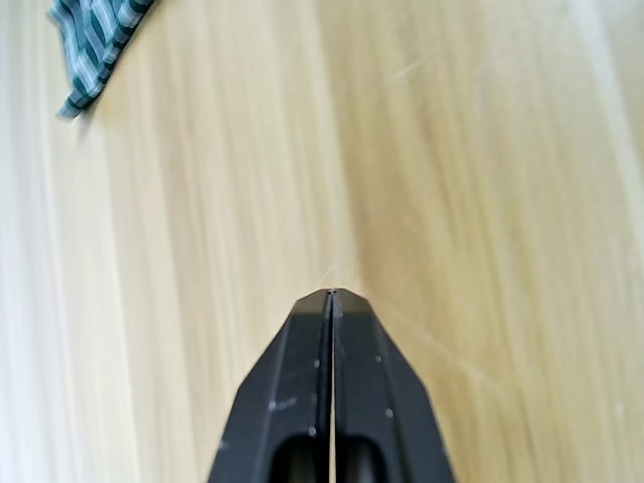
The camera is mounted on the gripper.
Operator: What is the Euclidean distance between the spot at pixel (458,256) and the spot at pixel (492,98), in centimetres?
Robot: Approximately 5.4 centimetres.
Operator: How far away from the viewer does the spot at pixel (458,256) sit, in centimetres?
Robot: Approximately 11.0 centimetres.
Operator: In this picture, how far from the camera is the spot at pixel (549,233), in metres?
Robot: Approximately 0.095 metres.
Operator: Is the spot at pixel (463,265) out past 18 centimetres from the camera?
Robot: Nope.
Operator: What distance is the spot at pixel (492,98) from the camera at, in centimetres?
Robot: Approximately 10.2 centimetres.
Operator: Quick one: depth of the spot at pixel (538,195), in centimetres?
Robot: Approximately 9.6 centimetres.
